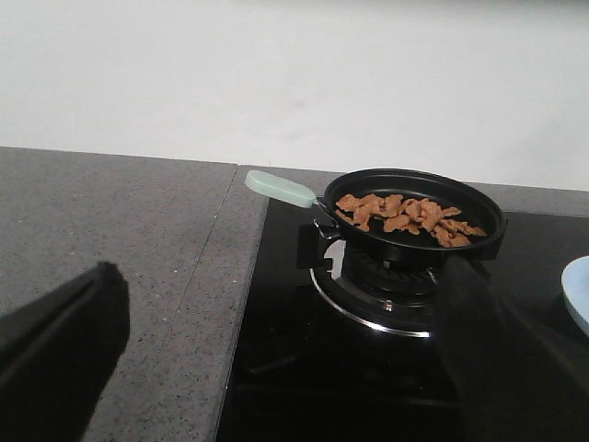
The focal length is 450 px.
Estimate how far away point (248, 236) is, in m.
0.53
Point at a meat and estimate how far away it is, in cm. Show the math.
Position in the image: (409, 215)
Edges: (336, 203), (485, 232)
Size in the image = √((485 − 336)² + (232 − 203)²) = 152 px
Physical size ≈ 14.6 cm
Depth = focal length × physical size ÷ size in the image = 450 × 14.6 ÷ 152 = 43.2 cm
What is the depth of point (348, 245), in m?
0.46
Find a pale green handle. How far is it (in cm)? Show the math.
Position in the image: (269, 184)
Edges: (246, 177), (315, 200)
Size in the image = √((315 − 246)² + (200 − 177)²) = 73 px
Physical size ≈ 6.5 cm
Depth = focal length × physical size ÷ size in the image = 450 × 6.5 ÷ 73 = 40.1 cm
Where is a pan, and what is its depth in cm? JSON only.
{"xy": [409, 250], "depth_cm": 36.1}
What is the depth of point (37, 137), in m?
0.71
